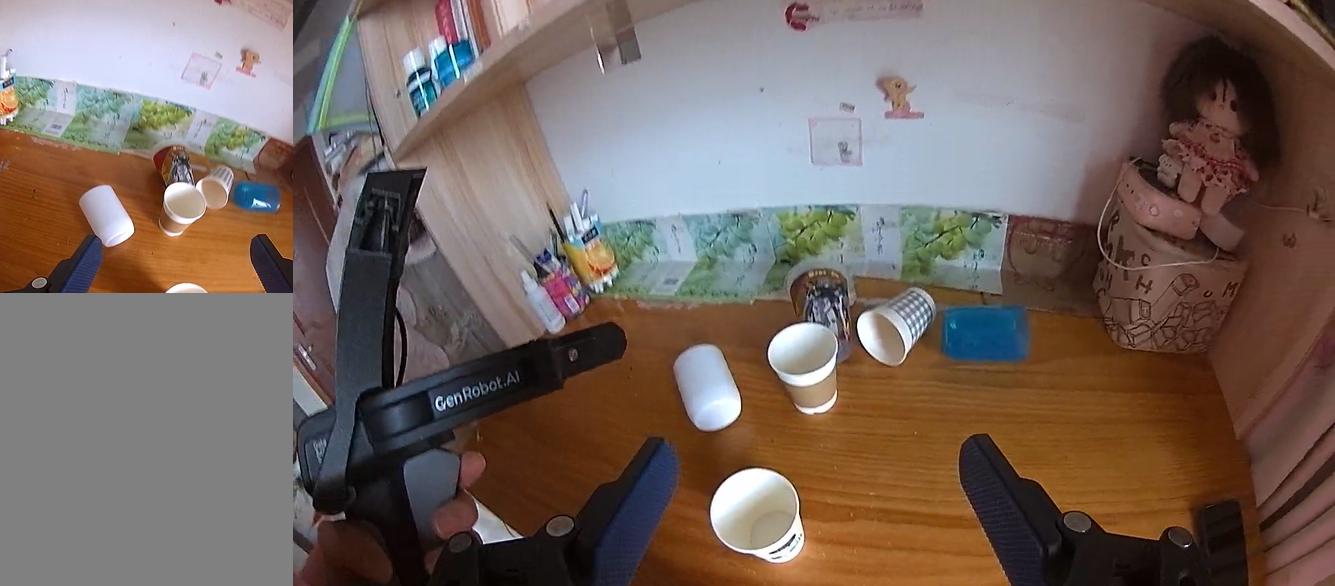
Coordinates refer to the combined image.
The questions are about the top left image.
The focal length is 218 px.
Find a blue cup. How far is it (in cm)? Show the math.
Location: (257, 196)
Edge pixels: (254, 211), (258, 182)
Size in the image = √((258 − 254)² + (211 − 182)²) = 29 px
True size ≈ 6.6 cm
Depth = focal length × true size / size in the image = 218 × 6.6 / 29 = 49.6 cm
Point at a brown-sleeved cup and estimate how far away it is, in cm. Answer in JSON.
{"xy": [181, 209], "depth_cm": 36.5}
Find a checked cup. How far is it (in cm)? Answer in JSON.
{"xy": [215, 187], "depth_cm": 44.1}
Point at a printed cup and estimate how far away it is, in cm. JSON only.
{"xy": [175, 166], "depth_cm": 42.0}
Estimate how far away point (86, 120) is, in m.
0.529
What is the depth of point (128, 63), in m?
0.428
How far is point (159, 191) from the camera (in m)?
0.454
